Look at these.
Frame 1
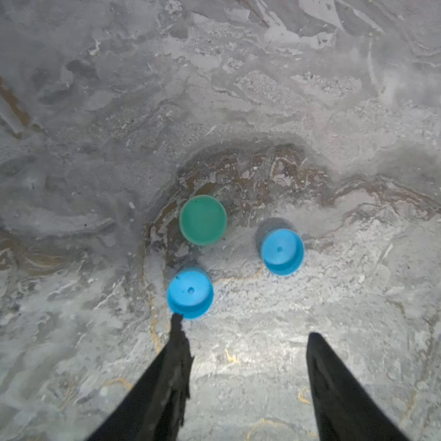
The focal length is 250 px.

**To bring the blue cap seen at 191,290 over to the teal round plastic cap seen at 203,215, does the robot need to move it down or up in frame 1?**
Up

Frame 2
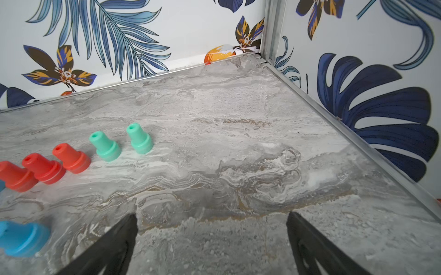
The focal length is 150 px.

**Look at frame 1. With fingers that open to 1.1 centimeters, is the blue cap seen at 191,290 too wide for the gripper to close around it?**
Yes

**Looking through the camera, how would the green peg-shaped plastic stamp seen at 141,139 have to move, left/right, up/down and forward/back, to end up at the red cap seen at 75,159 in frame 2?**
8.3 centimeters left, then 2.4 centimeters down, then 0.7 centimeters back

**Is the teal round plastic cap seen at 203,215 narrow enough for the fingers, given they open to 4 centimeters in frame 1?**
Yes

